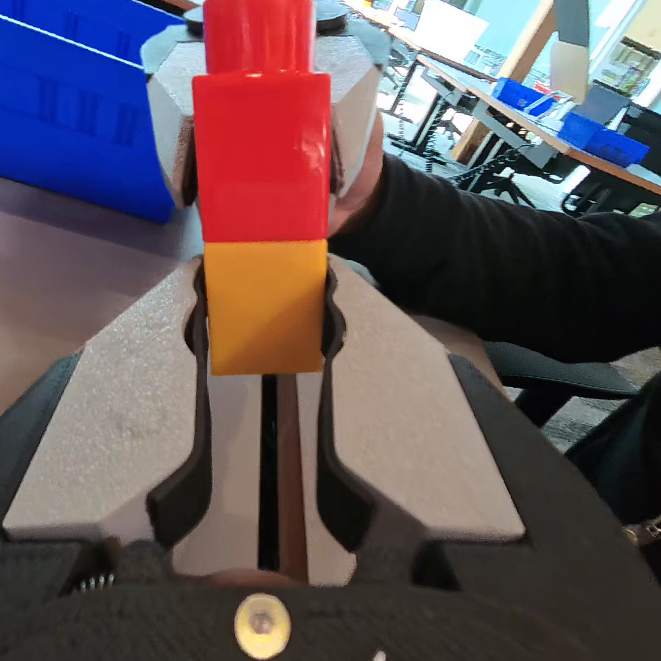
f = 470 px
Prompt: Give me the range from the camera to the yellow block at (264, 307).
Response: 12.0 cm

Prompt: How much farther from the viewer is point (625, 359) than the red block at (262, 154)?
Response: 243.8 cm

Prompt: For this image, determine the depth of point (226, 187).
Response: 10.4 cm

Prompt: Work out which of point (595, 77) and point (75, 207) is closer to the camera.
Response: point (75, 207)

